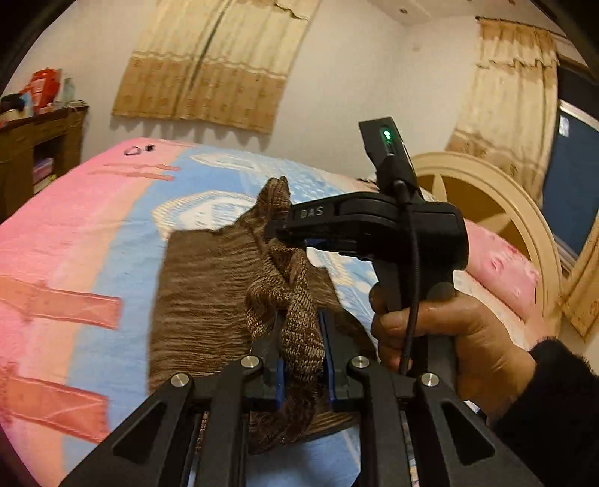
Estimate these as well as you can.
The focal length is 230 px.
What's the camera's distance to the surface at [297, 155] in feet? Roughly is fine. 7 feet
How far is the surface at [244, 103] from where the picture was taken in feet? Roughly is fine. 5 feet
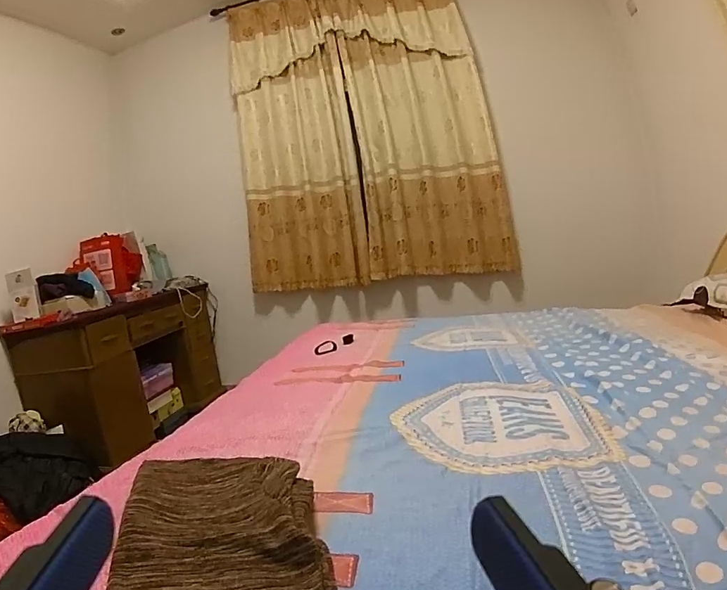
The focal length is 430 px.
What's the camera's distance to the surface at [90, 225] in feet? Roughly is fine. 7 feet
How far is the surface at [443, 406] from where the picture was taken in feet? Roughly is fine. 2 feet
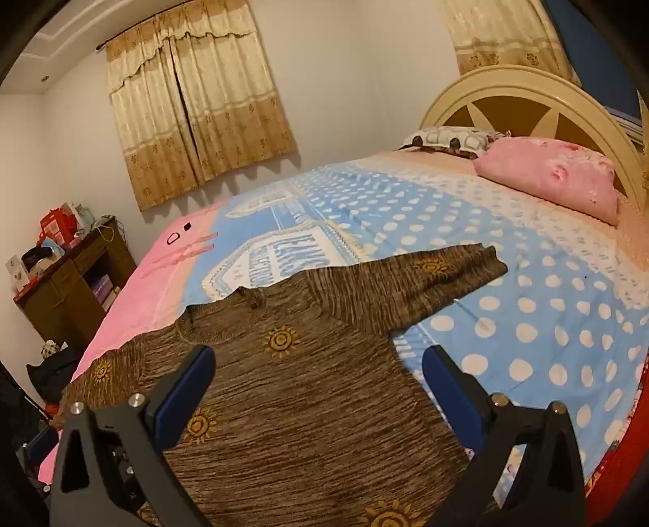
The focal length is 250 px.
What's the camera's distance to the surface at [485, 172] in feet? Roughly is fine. 2 feet
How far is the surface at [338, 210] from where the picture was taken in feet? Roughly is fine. 2 feet
